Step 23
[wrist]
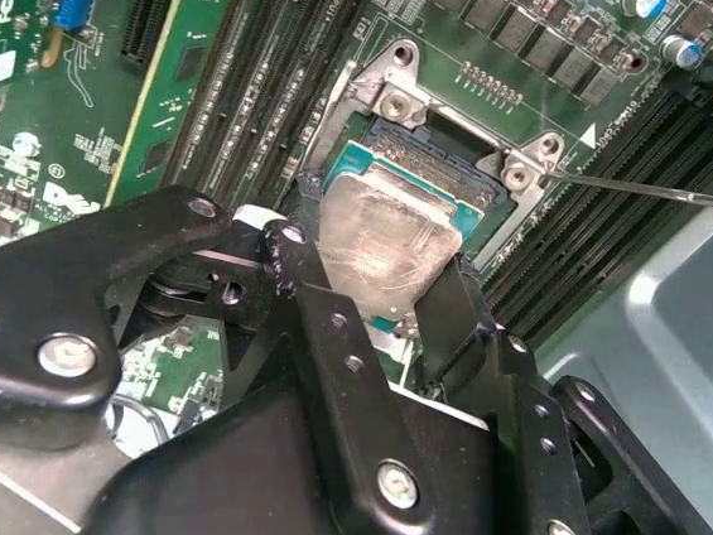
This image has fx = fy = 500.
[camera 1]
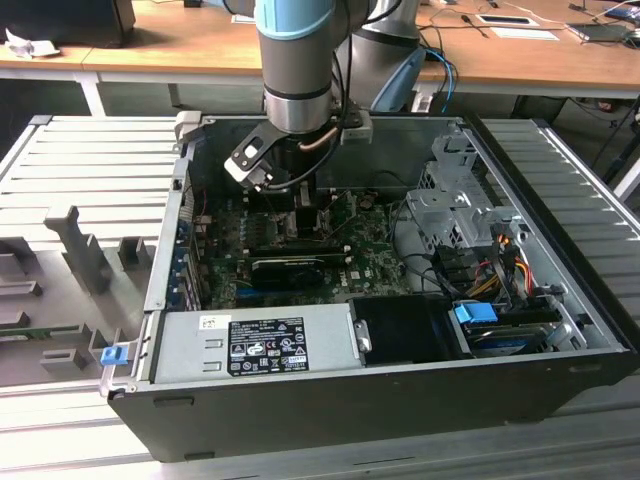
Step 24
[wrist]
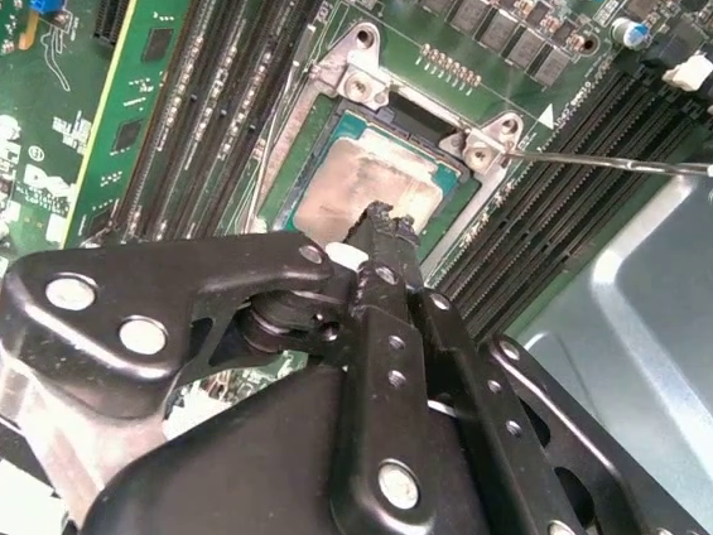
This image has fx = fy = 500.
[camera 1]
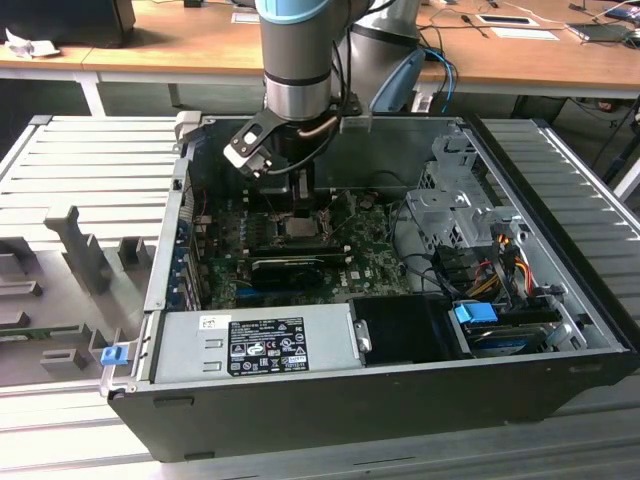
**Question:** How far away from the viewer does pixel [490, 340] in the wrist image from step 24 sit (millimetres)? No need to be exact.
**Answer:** 122

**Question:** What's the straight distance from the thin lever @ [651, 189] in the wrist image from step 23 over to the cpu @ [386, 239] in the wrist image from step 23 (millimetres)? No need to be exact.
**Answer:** 68

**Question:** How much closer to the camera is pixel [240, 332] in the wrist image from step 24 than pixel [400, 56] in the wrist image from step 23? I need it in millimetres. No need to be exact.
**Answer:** 41

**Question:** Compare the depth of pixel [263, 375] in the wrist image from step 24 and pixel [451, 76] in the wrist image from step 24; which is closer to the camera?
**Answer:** pixel [451, 76] in the wrist image from step 24

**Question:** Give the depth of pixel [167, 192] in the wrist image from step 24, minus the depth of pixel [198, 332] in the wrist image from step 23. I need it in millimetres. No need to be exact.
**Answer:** -29

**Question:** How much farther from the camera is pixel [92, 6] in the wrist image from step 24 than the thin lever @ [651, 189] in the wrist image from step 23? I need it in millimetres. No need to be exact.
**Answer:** 23

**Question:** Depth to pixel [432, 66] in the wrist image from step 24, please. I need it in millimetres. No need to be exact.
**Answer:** 158

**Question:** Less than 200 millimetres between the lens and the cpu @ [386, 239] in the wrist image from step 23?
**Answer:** yes

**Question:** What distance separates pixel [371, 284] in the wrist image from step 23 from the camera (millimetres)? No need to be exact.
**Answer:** 151

